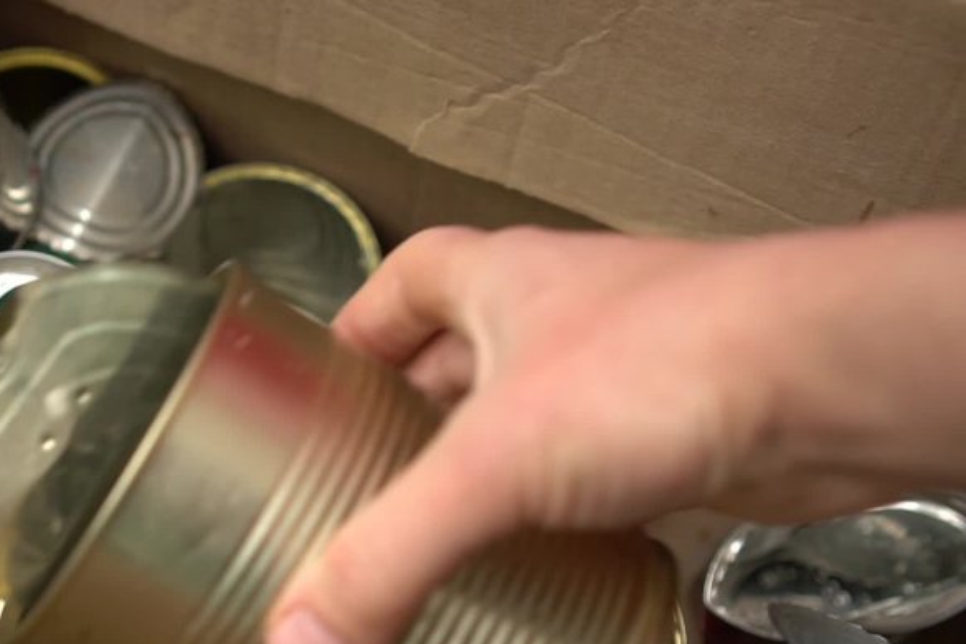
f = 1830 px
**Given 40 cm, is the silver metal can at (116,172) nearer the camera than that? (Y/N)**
N

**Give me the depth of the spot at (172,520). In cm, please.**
approximately 36.3 cm

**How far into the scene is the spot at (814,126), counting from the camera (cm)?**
approximately 47.4 cm

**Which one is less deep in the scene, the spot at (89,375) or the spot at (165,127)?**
the spot at (89,375)

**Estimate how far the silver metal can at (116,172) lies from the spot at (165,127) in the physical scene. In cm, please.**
approximately 2.4 cm

